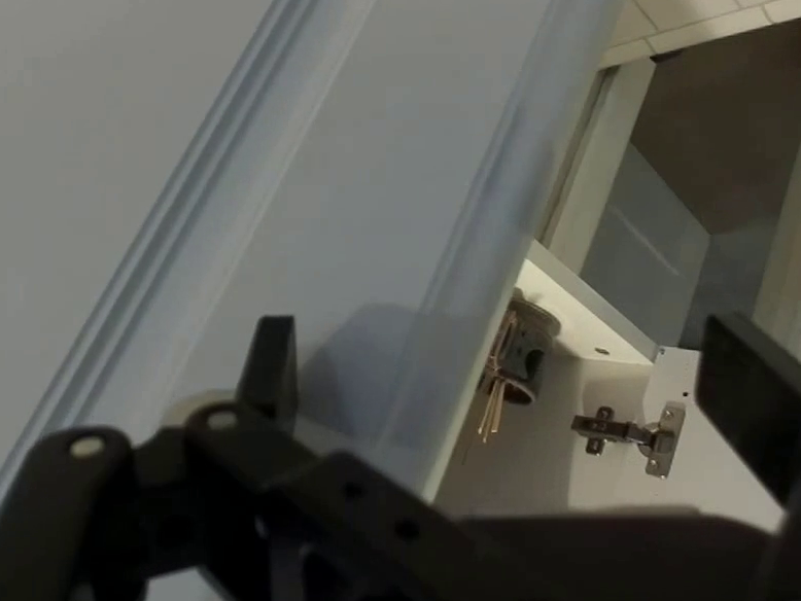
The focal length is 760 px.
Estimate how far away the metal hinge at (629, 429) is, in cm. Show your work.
True span ≈ 8.7 cm
Endpoints: (577, 416), (677, 442)
Span in pixels = √((677 − 577)² + (442 − 416)²) = 103 px
Depth = focal length × true span ÷ span in pixels = 760 × 8.7 ÷ 103 = 64.2 cm
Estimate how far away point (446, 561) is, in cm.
7.8
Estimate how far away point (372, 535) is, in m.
0.084
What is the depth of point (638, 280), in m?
2.686
